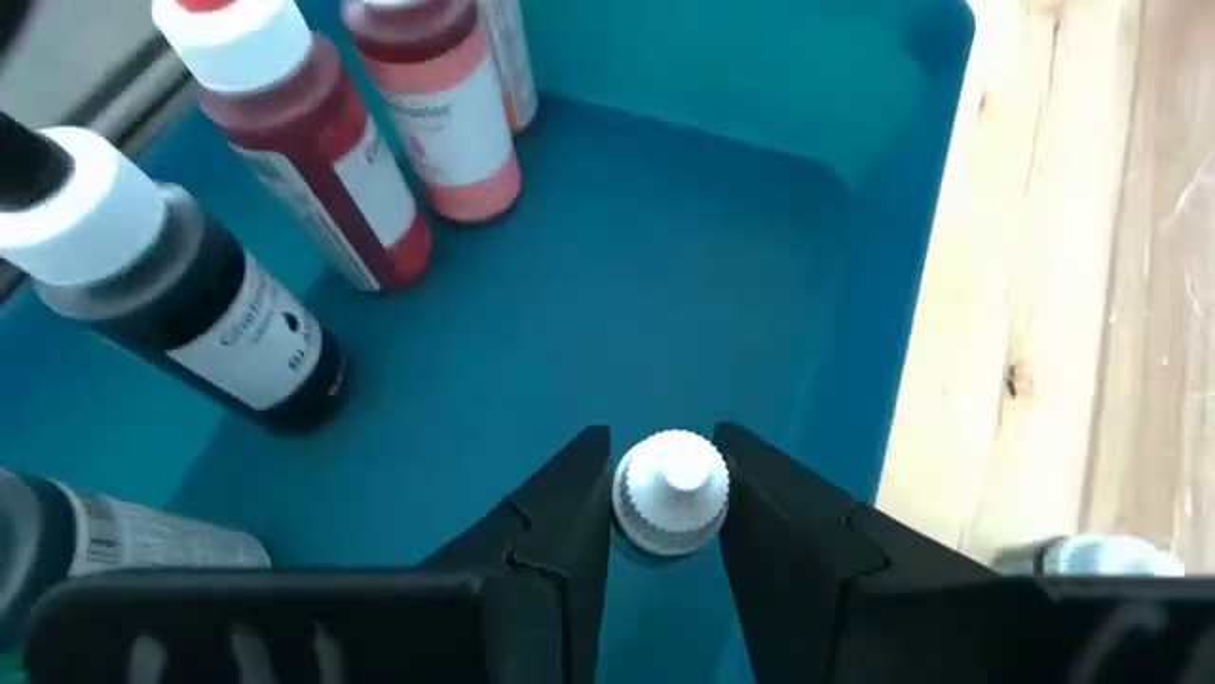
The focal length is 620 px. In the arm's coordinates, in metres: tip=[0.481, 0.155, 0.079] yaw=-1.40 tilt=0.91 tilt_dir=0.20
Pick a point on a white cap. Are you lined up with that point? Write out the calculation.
White cap: pixel (669, 483)
Where the gripper would land if lowered vertically: (668, 455)
Error right in the picture ≈ -0.001 m
Error up in the picture ≈ -0.013 m
Picture right, in the arm's axes = (cos(yaw), sin(yaw)) = (cos(-1.40), sin(-1.40)) = (0.170, -0.985)
Picture up, in the arm's axes = (-sin(yaw), cos(yaw)) = (0.985, 0.170)
Move = error right × picture right + error up × picture up = -0.001 × (0.170, -0.985) + (-0.013) × (0.985, 0.170) = (-0.013, -0.001) m
Target = tip + move = (0.481, 0.155) + (-0.013, -0.001) = (0.468, 0.154) m
Distance to move = √((-0.013)² + (-0.001)²) = 0.013 m
Lined up (within 0.02 m)? 0.013 < 0.02, so yes
